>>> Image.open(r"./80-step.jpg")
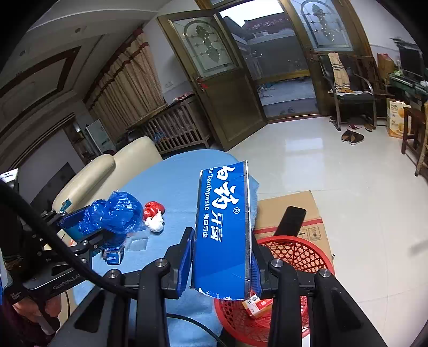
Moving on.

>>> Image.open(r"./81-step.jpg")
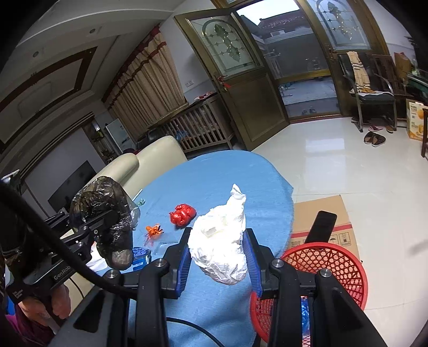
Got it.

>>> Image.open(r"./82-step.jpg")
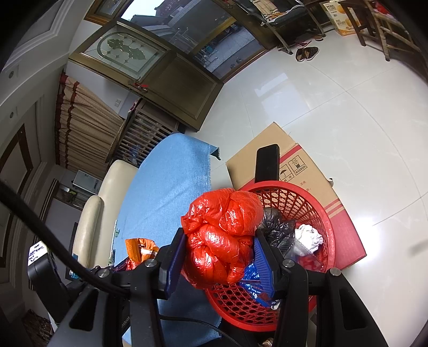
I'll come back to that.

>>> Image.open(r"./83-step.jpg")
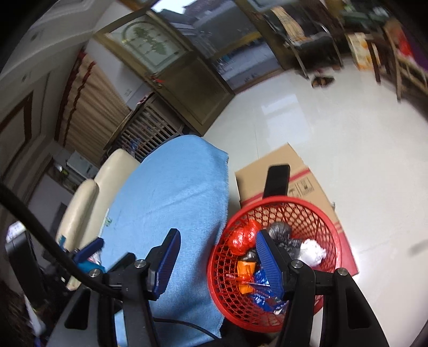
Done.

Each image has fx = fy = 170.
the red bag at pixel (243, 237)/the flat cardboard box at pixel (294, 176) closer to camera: the red bag
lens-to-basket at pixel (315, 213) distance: 237 mm
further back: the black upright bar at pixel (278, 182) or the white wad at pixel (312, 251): the black upright bar
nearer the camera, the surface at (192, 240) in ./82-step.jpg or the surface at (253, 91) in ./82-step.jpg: the surface at (192, 240) in ./82-step.jpg
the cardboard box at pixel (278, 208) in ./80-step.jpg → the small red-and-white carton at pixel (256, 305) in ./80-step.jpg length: 361 mm
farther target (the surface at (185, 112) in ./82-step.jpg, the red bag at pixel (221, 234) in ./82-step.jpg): the surface at (185, 112) in ./82-step.jpg
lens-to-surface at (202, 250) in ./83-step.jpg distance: 294 mm
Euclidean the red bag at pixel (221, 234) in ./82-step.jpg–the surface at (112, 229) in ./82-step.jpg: 1111 mm
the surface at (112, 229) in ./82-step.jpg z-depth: 924 mm
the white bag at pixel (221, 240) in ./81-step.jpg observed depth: 110 mm
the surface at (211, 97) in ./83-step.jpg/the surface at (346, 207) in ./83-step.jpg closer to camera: the surface at (346, 207) in ./83-step.jpg
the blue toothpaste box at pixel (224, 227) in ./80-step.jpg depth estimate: 102 mm
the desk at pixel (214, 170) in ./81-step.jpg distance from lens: 710 mm
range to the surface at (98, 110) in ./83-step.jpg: 2375 mm
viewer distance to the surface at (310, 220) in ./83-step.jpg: 269 mm
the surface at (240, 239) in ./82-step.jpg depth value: 104 mm
